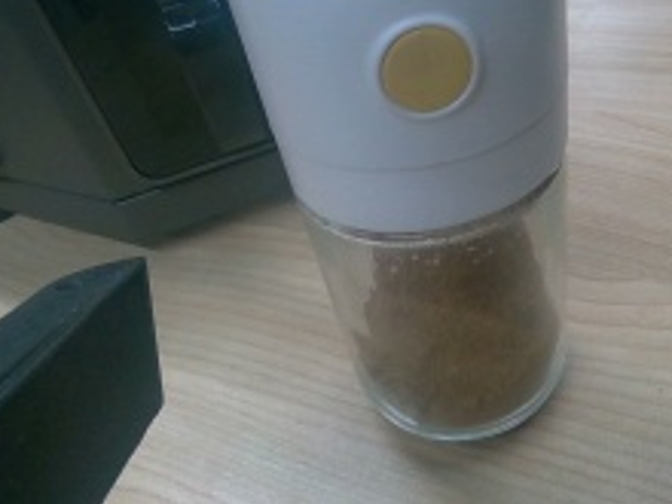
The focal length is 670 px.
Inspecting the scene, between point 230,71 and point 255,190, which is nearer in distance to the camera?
point 230,71

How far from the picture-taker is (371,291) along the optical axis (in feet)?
0.444

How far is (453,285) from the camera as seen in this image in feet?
0.420

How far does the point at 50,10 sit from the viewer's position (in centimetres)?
19.8

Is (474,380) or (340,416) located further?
(340,416)

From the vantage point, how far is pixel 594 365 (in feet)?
0.598

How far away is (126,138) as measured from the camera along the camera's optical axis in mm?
229

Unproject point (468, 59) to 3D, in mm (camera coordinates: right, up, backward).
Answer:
(20, 29, -97)

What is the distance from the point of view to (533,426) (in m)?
0.173

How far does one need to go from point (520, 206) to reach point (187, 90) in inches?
5.54

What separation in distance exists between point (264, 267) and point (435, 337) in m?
0.118

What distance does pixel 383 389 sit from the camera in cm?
16.5

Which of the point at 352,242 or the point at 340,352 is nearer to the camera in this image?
the point at 352,242

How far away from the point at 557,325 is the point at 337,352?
7.5cm

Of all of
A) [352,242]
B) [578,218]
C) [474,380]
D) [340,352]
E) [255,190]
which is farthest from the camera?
[255,190]

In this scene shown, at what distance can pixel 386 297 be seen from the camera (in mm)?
135

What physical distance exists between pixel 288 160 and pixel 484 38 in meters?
0.044

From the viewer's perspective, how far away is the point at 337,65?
0.325ft

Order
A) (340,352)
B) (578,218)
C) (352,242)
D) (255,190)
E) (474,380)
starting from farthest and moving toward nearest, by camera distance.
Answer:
1. (255,190)
2. (578,218)
3. (340,352)
4. (474,380)
5. (352,242)

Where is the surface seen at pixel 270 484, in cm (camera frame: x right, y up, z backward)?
(-1.7, -6.1, -17.9)

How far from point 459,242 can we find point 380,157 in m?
0.024

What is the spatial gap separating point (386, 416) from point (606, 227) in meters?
0.108

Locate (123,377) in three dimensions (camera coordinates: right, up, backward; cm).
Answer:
(-2.6, -1.6, -8.7)
